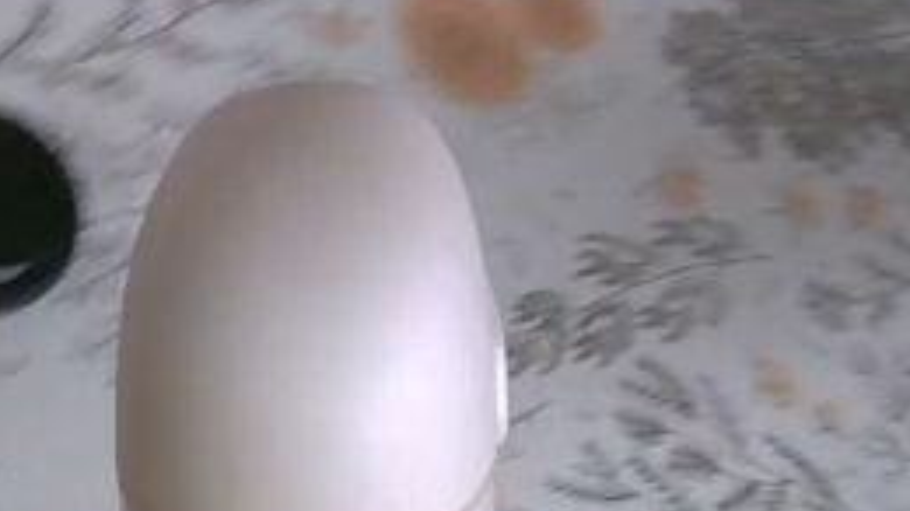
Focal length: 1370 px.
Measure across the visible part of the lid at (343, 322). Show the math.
Physical span ≈ 2.0 cm
Edge pixels: (124, 322), (498, 322)
Apparent span = 498 − 124 = 374 px
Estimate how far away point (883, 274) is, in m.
0.42
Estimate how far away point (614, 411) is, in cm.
34.9
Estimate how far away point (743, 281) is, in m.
0.40
